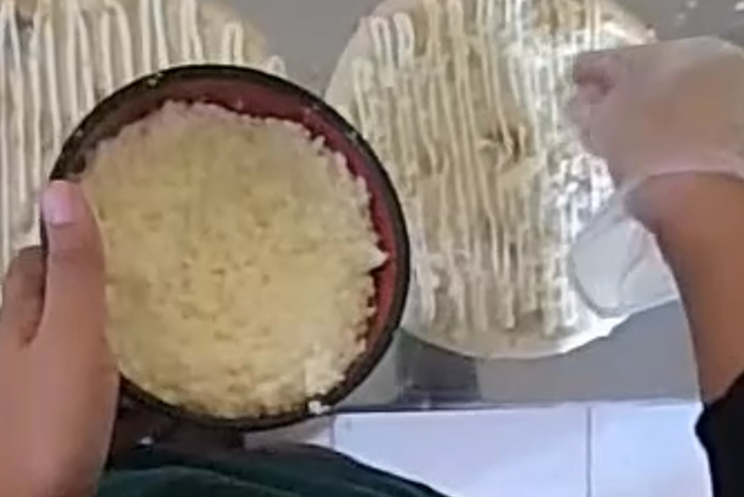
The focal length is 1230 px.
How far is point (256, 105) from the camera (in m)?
0.47
